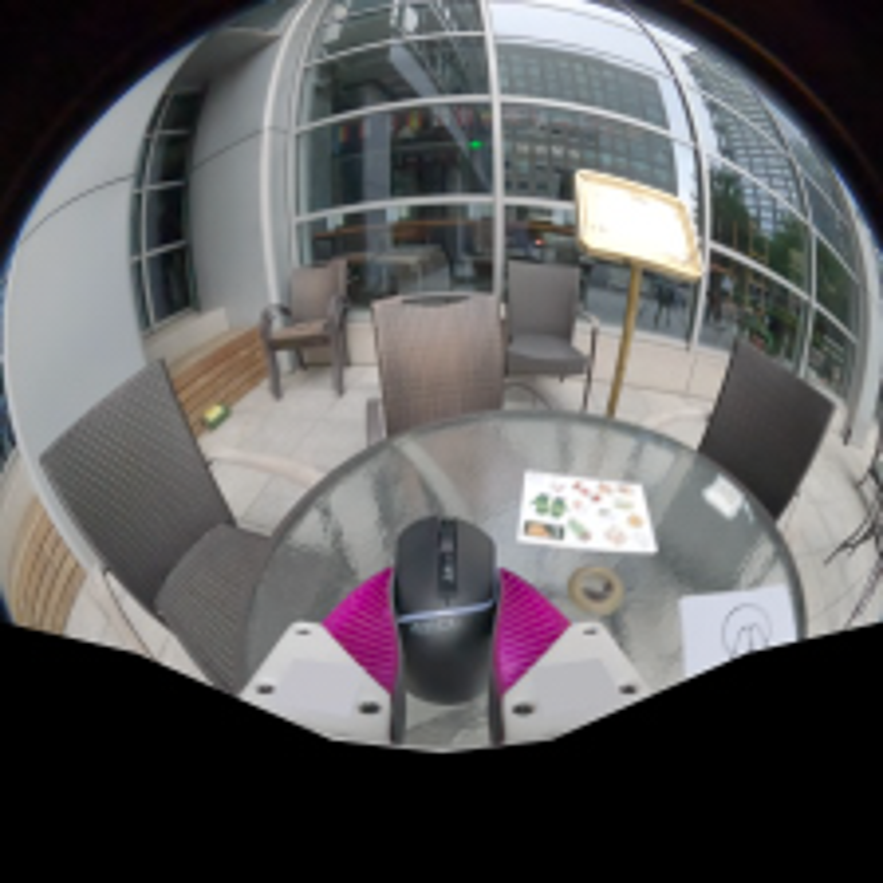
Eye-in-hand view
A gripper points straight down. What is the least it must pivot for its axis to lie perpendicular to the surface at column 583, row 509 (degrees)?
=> 1
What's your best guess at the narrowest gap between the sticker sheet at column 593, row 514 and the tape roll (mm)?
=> 42
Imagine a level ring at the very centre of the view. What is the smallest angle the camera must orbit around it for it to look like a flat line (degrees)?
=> 35
